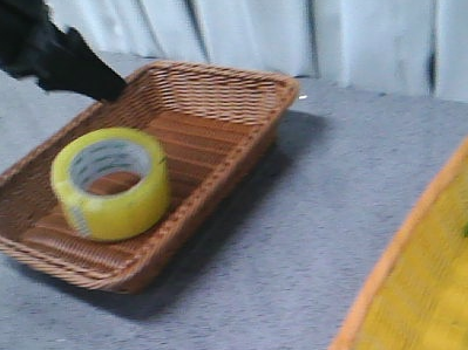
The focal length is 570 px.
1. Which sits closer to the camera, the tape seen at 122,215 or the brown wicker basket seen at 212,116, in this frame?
the tape
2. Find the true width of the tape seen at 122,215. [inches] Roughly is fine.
around 4 inches
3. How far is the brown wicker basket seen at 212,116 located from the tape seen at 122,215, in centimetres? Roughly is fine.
around 22 centimetres
